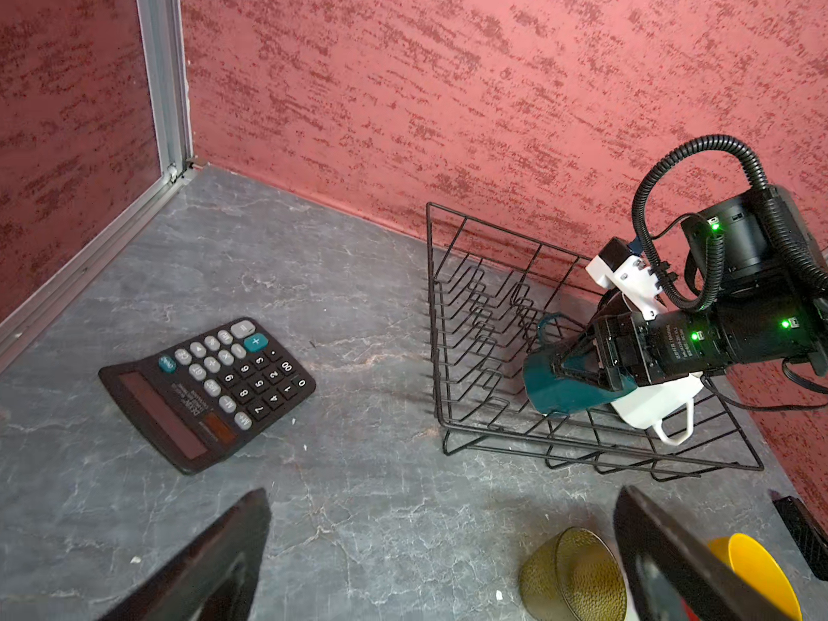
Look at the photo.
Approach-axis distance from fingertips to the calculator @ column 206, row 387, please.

20.3 cm

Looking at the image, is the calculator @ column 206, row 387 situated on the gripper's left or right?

Left

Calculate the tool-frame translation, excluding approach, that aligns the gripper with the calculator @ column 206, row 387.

Left by 21.7 cm; down by 12.1 cm

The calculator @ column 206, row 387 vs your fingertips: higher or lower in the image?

Higher

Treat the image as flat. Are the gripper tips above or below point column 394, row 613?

Above

